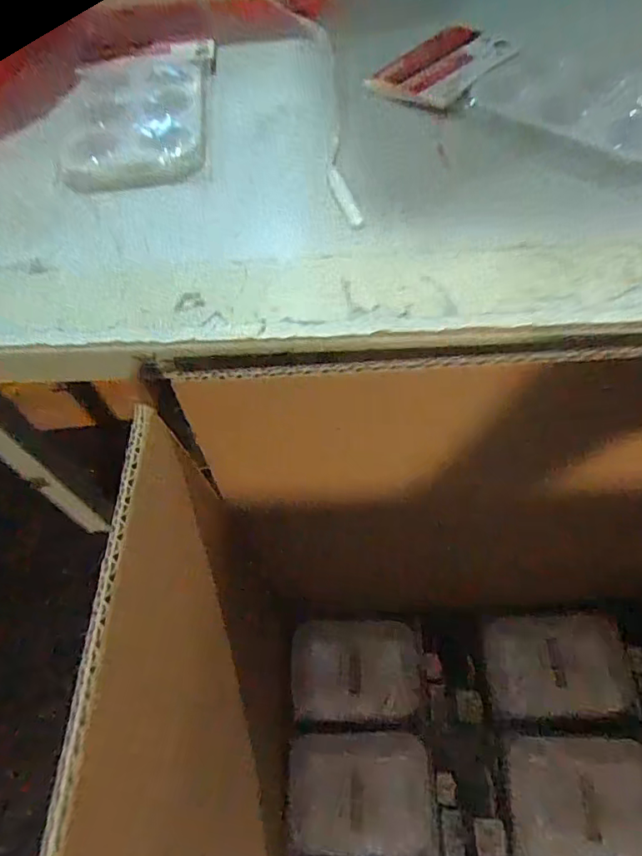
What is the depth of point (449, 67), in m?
0.355
